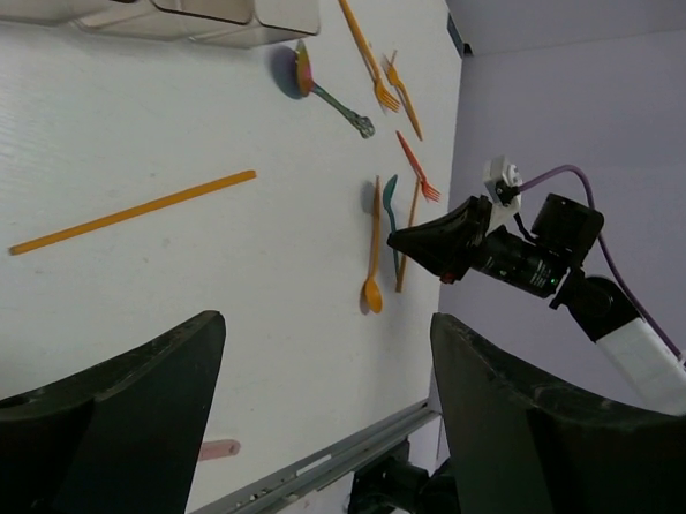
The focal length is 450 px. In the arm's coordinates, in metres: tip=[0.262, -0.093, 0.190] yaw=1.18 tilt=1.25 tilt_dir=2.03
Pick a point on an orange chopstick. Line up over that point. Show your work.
Orange chopstick: pixel (203, 189)
Where the gripper would land: (27, 289)
Offset right in the picture ≈ 0.120 m
Offset up in the picture ≈ 0.060 m
Picture right, in the arm's axes = (cos(yaw), sin(yaw)) = (cos(1.18), sin(1.18)) = (0.381, 0.925)
Picture up, in the arm's axes = (-sin(yaw), cos(yaw)) = (-0.925, 0.381)
Move = offset right × picture right + offset up × picture up = 0.120 × (0.381, 0.925) + 0.060 × (-0.925, 0.381) = (-0.010, 0.134) m
New position = tip + move = (0.262, -0.093) + (-0.010, 0.134) = (0.252, 0.041) m
Distance to move = √((-0.010)² + 0.134²) = 0.134 m
Lined up before the move (within 0.02 m)? 0.134 ≥ 0.02, so no
